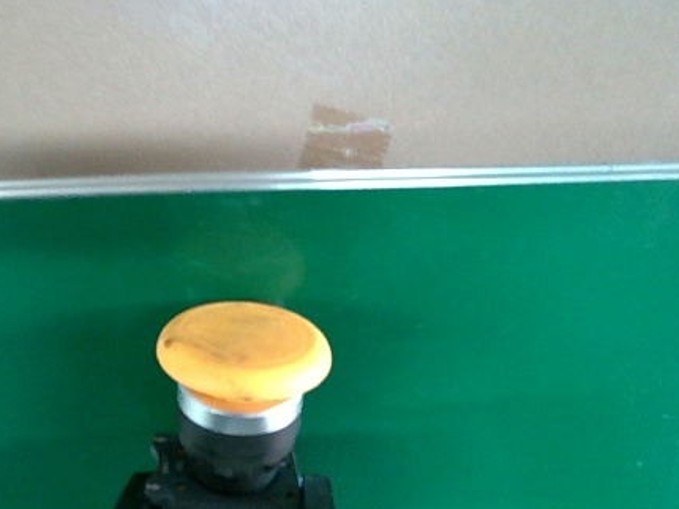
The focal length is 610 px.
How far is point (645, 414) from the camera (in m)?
0.18
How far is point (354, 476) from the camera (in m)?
0.18
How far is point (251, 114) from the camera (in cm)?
21.0
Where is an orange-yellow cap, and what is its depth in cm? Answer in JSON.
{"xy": [243, 358], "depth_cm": 13.2}
